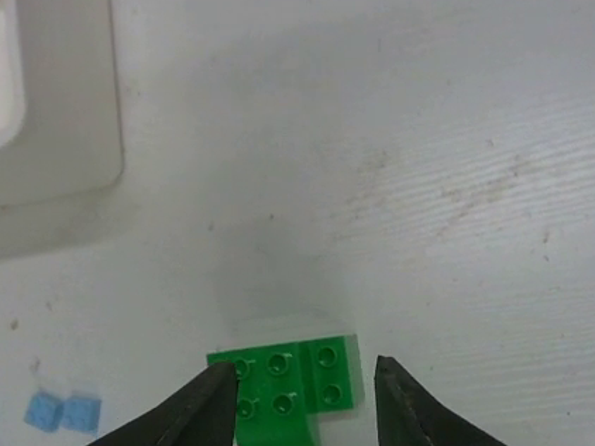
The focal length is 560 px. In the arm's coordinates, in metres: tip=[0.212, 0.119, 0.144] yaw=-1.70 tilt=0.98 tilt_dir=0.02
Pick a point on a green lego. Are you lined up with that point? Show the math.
Green lego: at (291, 380)
Where the gripper would land if lowered straight down: (357, 363)
Gap right in the picture ≈ -0.024 m
Gap up in the picture ≈ -0.006 m
Picture right, in the arm's axes = (cos(yaw), sin(yaw)) = (cos(-1.70), sin(-1.70)) = (-0.129, -0.992)
Picture up, in the arm's axes = (-sin(yaw), cos(yaw)) = (0.992, -0.129)
Move = gap right · picture right + gap up · picture up = -0.024 · (-0.129, -0.992) + (-0.006) · (0.992, -0.129) = (-0.003, 0.025) m
New position = tip + move = (0.212, 0.119) + (-0.003, 0.025) = (0.209, 0.144) m
Distance to move = √((-0.003)² + 0.025²) = 0.025 m
Lined up (within 0.02 m)? 0.025 ≥ 0.02, so no
